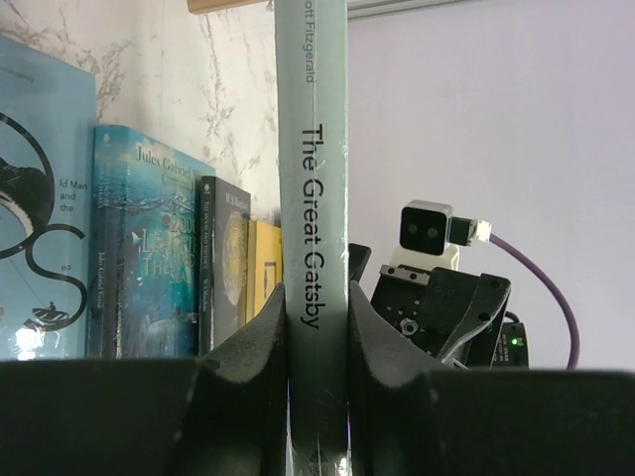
From the camera's point of view, which is nearer: the point at 592,16 or the point at 94,181? The point at 94,181.
the depth at the point at 116,56, in inches? 13.0 inches.
Need depth of the point at 260,384 from the camera. In inches, please. 2.9 inches.
How far off is the point at 480,122 from whoever took this picture, in inches? 32.3 inches.
how far is the point at 260,384 from the point at 480,122 in real life
In inches, please. 34.1 inches.
